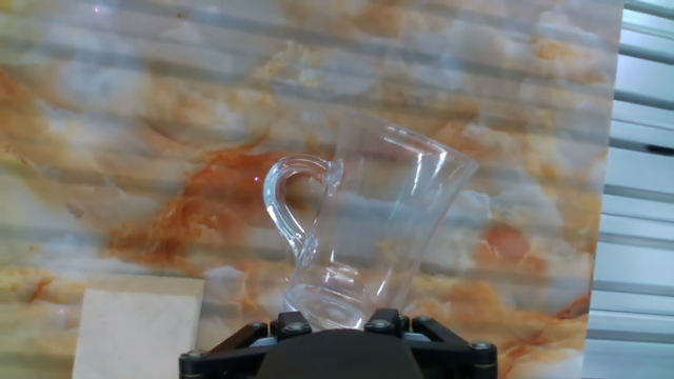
### Who's farther from the camera here, the surface at column 487, row 286 or the surface at column 126, row 263? Tell me briefly.
the surface at column 487, row 286

### Is the surface at column 418, row 285 at less than 70 cm from the camera?
Yes.

### The cup @ column 371, row 232 — depth, in centimeters? Answer in a sentence.
I'd estimate 35.4 cm.

### Which one is farther, camera-wise: the surface at column 657, row 68 or the surface at column 316, row 108? Answer in a sentence.
That would be the surface at column 657, row 68.

